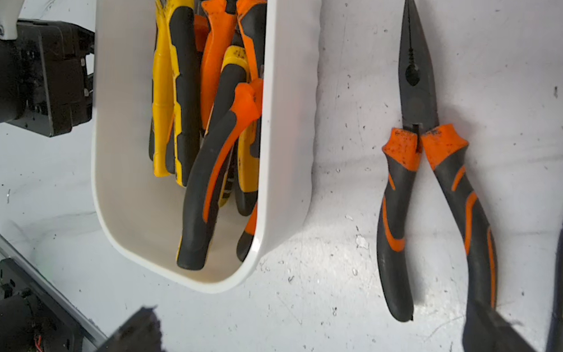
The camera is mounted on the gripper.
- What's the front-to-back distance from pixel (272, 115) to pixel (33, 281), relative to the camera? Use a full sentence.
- The depth gap between pixel (272, 115) and the farther pixel (33, 281) is 32.8 centimeters.
